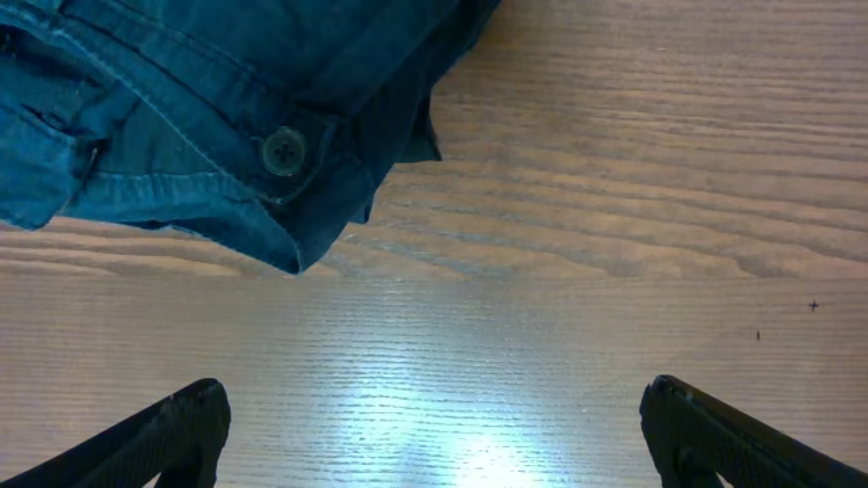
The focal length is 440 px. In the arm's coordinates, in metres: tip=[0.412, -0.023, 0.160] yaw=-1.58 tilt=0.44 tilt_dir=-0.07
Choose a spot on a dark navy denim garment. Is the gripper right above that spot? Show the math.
Dark navy denim garment: pixel (212, 117)
Where the gripper would land: (427, 297)
Offset right in the image ≈ -0.074 m
Offset up in the image ≈ 0.074 m
Image right, in the arm's axes = (cos(yaw), sin(yaw)) = (cos(-1.58), sin(-1.58)) = (-0.009, -1.000)
Image up, in the arm's axes = (-sin(yaw), cos(yaw)) = (1.000, -0.009)
Move = offset right × image right + offset up × image up = -0.074 × (-0.009, -1.000) + 0.074 × (1.000, -0.009) = (0.075, 0.073) m
Target = tip + move = (0.412, -0.023) + (0.075, 0.073) = (0.487, 0.050) m
Length of the move = √(0.075² + 0.073²) = 0.105 m
Lined up (within 0.02 m)? 0.105 ≥ 0.02, so no
